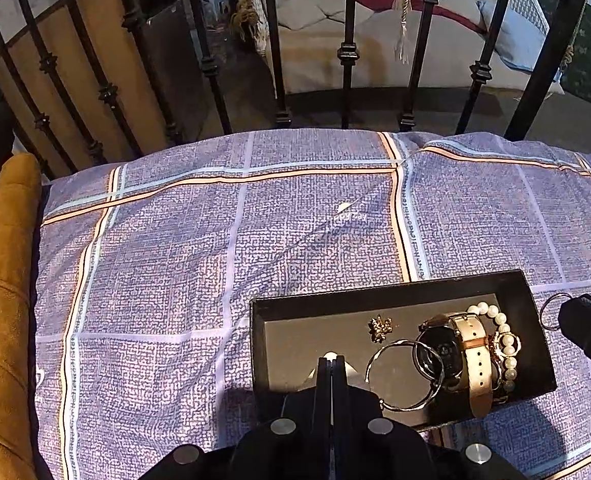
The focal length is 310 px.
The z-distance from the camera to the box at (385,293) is 195 millimeters.
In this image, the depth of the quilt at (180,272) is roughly 251 millimeters.
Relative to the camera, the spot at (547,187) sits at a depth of 269 millimeters.
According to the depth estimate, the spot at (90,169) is 368 millimeters from the camera.
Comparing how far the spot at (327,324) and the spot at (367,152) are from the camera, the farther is the spot at (367,152).
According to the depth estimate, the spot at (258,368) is 178 millimeters from the camera.
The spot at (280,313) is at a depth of 212 millimeters.
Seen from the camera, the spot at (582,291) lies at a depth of 206 millimeters.
